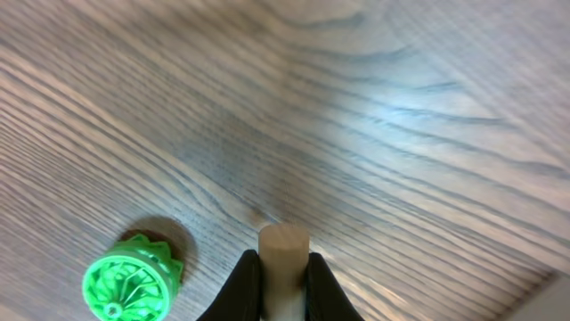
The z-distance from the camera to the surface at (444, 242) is 6.9 inches.
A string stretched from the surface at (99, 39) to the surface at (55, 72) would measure 1.3 inches.
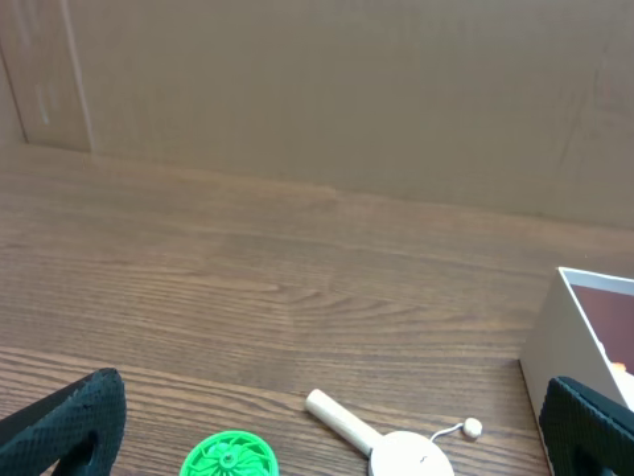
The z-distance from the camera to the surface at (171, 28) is 21.6 inches.
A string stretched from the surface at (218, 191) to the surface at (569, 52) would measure 18.4 inches.
